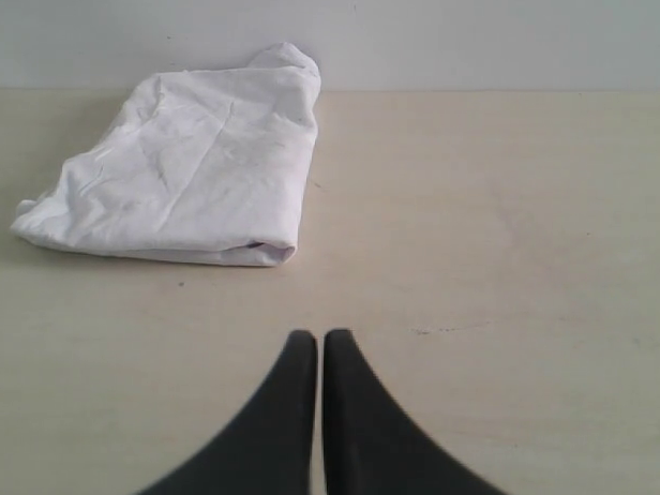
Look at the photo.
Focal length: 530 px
Please report the distance between the lens and the spot at (107, 51). Use a full sentence.
Answer: The spot at (107, 51) has a depth from the camera of 0.635 m.
the spot at (191, 326) or the spot at (235, 118) nearer to camera
Use a full sentence.
Answer: Of the two, the spot at (191, 326) and the spot at (235, 118), the one nearest the camera is the spot at (191, 326).
How far is the spot at (350, 368) from me, looking through this camera? Use a full sentence.
Answer: The spot at (350, 368) appears at a camera distance of 0.097 m.
For this photo, is the spot at (384, 469) or the spot at (566, 268) closer to the camera? Use a full sentence.
Answer: Depth-wise, of the spot at (384, 469) and the spot at (566, 268), the nearer is the spot at (384, 469).
Distance of the spot at (253, 180) from the lens? Use a full sentence.
Answer: From where the picture was taken, the spot at (253, 180) is about 0.432 m away.
Now find how far the spot at (566, 268) is from the spot at (350, 368). Use a full sentence.
Answer: The distance of the spot at (350, 368) from the spot at (566, 268) is about 0.339 m.
